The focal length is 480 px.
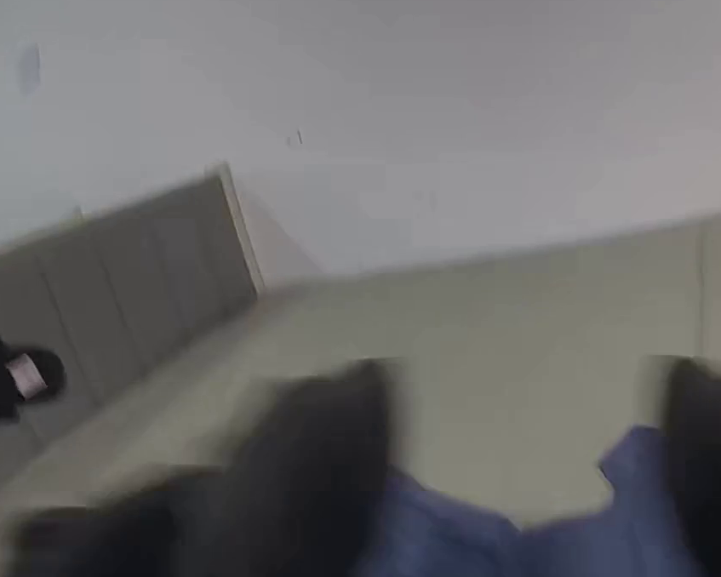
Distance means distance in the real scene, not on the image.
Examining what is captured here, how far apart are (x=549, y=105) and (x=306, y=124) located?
649 mm

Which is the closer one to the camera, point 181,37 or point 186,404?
point 186,404

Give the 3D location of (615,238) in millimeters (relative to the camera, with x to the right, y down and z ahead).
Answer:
(579, -98, 995)

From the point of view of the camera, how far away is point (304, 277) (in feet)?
4.815

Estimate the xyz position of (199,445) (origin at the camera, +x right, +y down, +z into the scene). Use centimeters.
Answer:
(-26.2, 25.1, 74.4)

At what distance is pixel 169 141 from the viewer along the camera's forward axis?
1513 mm

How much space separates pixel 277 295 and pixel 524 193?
74.3cm

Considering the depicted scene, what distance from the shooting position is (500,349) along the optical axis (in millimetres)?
744

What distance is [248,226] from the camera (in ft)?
4.879

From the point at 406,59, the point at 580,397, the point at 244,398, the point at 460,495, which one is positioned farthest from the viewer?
the point at 406,59

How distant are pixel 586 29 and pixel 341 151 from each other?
0.693 metres

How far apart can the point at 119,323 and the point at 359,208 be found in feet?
2.216

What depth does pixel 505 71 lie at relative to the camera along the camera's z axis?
3.246ft

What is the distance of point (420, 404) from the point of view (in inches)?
26.76

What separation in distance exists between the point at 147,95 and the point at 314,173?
70.5 cm

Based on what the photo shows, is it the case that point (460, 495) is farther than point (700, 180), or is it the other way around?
point (700, 180)

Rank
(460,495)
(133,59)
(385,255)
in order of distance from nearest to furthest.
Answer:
1. (460,495)
2. (385,255)
3. (133,59)

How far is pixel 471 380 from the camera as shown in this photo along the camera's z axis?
69.0cm

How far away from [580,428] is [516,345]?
238mm

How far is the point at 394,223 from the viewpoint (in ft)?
4.160

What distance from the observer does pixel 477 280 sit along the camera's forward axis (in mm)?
1045

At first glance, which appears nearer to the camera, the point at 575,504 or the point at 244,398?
the point at 575,504

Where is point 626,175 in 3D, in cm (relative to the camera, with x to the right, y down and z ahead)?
(60.6, -24.6, 96.9)
